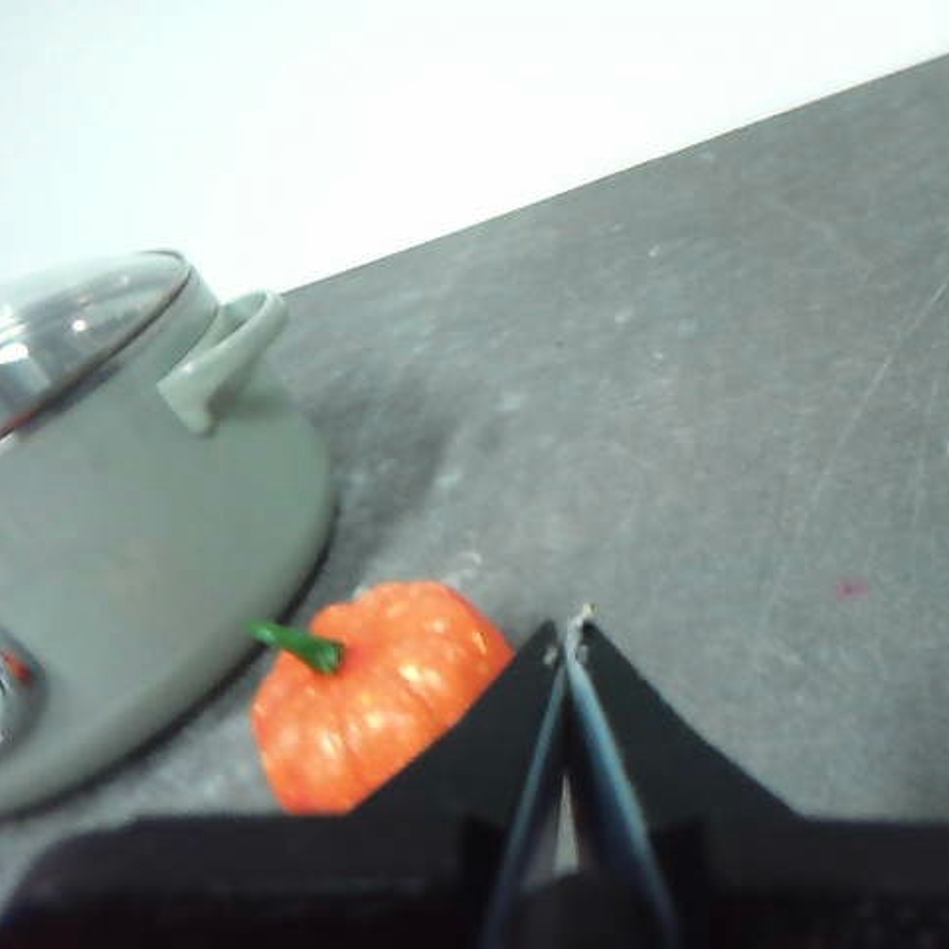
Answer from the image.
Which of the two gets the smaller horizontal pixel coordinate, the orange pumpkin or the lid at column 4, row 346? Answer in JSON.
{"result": "the lid"}
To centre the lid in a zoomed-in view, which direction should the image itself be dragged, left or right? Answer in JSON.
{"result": "right"}
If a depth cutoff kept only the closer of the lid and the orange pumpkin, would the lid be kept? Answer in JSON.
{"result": "no"}
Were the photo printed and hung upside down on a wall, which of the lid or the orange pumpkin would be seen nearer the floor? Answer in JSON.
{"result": "the lid"}
